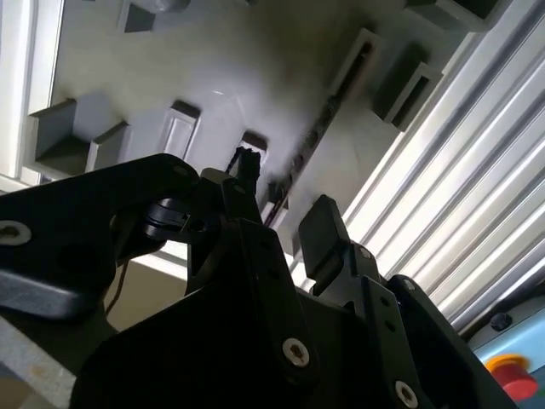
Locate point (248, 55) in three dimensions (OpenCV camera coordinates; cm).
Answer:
(-1.3, -8.5, 19.3)

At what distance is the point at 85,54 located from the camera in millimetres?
195

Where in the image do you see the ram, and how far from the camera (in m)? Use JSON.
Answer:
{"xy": [313, 135], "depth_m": 0.210}

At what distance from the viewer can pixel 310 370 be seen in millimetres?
61

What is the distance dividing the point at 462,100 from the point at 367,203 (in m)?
0.090

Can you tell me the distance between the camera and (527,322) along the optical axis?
0.849 feet

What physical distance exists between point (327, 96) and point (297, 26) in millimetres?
42

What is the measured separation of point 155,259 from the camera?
0.280 meters

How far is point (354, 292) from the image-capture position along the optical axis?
98 mm

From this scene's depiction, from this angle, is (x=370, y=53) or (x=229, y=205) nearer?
(x=229, y=205)

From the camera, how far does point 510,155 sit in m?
0.228

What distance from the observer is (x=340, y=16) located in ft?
0.600

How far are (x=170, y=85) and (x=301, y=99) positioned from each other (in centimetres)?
8.0

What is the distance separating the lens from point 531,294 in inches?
11.33

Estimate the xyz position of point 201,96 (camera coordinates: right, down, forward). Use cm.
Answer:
(-4.3, -6.5, 20.5)

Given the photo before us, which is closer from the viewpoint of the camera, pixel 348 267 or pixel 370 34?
pixel 348 267

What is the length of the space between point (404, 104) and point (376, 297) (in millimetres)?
136

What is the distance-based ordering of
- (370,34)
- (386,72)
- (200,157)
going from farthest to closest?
1. (200,157)
2. (386,72)
3. (370,34)
